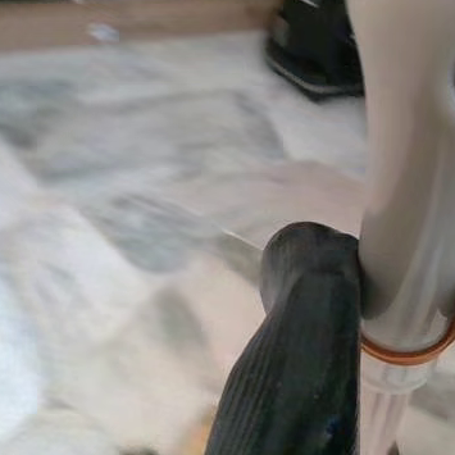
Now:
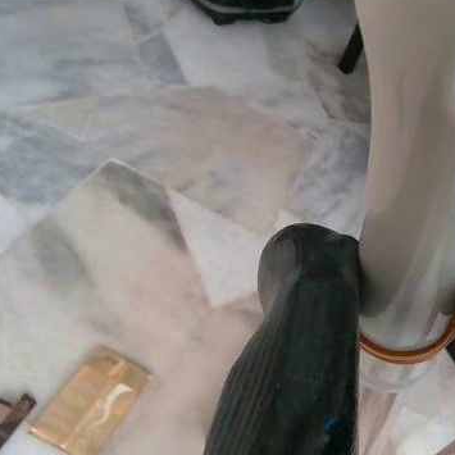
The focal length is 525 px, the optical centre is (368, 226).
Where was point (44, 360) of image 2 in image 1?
[164, 418]
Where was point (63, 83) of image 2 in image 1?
[184, 165]
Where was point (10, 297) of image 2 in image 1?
[138, 359]
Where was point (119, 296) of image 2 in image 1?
[230, 358]
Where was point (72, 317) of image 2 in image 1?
[189, 377]
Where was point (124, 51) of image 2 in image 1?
[235, 134]
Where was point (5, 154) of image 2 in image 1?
[138, 230]
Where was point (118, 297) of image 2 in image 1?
[229, 359]
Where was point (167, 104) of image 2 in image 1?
[272, 178]
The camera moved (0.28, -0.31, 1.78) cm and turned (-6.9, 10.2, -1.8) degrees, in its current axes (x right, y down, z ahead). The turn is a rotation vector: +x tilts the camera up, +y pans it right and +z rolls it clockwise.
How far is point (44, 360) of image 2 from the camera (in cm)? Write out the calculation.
In image 1: (164, 418)
Lens distortion: small
Without the rotation = (164, 418) rotated by (6.9, -10.2, 1.8) degrees = (52, 355)
Shift in x = 52 - 44 = 8 px, too small to triangulate
Depth by eye ~ 76.9 cm
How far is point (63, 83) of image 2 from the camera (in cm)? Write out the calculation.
In image 1: (184, 165)
Lens distortion: small
Without the rotation = (184, 165) rotated by (6.9, -10.2, 1.8) degrees = (68, 83)
Shift in x = 68 - 63 = 5 px, too small to triangulate
Depth by eye ~ 105.0 cm
